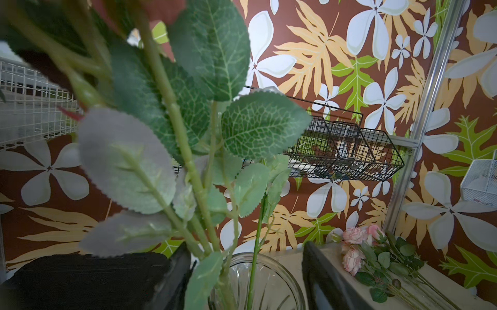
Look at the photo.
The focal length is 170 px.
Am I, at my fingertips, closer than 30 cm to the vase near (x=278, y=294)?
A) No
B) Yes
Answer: B
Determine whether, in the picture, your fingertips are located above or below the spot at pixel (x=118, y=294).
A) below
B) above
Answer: B
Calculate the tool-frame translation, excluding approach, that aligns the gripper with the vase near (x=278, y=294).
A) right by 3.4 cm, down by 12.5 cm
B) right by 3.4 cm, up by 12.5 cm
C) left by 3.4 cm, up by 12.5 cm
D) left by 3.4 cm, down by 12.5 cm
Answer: A
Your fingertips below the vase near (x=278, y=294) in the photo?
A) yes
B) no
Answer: B
